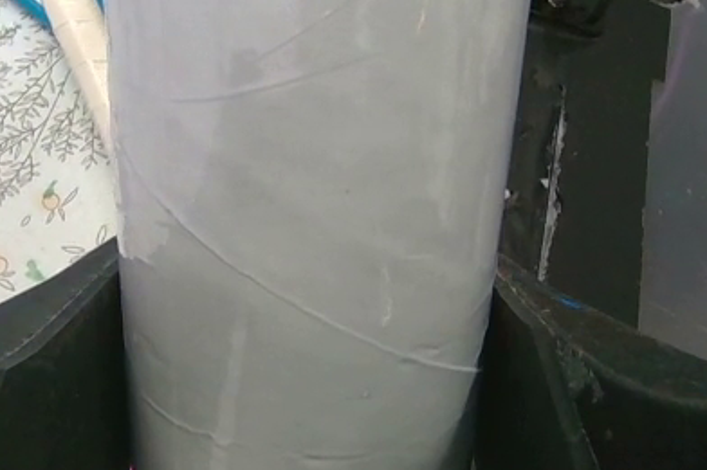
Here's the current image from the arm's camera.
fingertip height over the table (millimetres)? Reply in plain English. The drop is 193 mm.
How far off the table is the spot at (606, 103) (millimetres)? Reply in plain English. Its height is 0 mm.
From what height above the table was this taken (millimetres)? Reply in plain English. The camera is at 333 mm.
